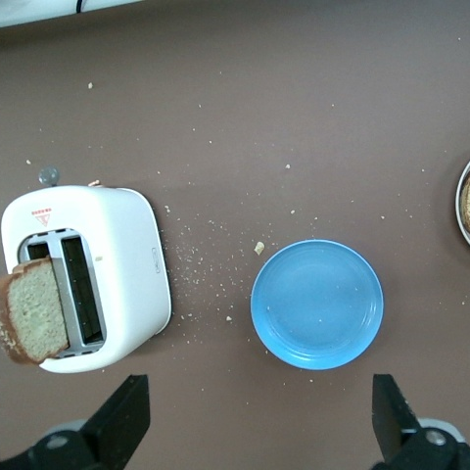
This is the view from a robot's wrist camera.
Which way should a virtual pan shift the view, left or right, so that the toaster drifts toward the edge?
right
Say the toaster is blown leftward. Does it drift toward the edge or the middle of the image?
the edge
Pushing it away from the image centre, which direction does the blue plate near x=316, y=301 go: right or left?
right
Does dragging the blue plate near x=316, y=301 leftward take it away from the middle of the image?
no
